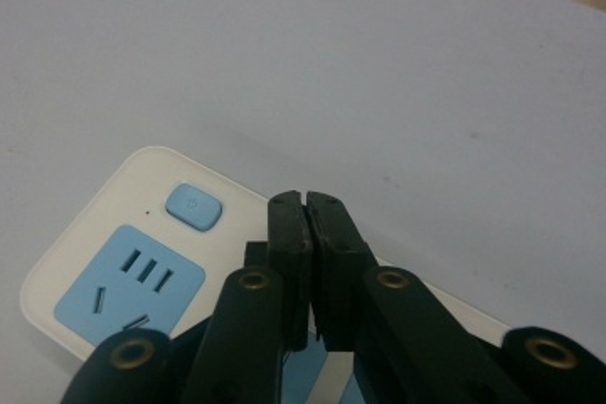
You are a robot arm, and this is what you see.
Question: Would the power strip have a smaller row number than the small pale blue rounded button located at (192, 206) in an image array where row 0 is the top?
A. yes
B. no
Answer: B

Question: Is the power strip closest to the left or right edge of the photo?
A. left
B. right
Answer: A

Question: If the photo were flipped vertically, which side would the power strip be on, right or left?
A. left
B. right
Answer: A

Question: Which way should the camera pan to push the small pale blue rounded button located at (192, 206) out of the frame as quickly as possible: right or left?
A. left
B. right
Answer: B

